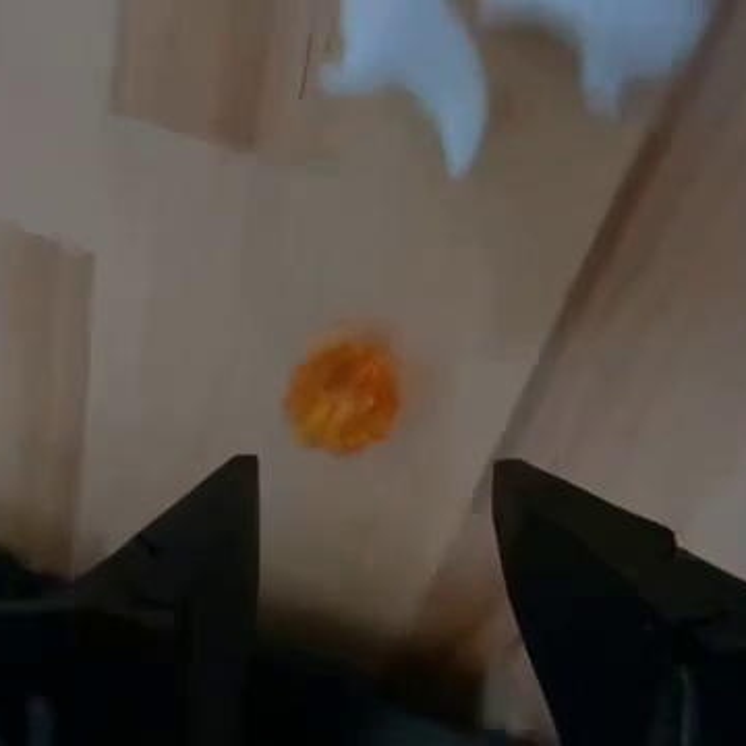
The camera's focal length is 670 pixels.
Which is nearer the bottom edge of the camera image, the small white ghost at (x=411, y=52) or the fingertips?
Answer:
The fingertips.
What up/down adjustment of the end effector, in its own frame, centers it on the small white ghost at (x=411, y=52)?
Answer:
2.7 inches up.
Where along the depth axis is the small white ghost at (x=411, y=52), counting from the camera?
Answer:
4.3 inches.
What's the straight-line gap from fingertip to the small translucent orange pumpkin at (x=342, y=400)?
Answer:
1.3 inches.
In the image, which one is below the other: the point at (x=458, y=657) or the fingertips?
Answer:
The point at (x=458, y=657).
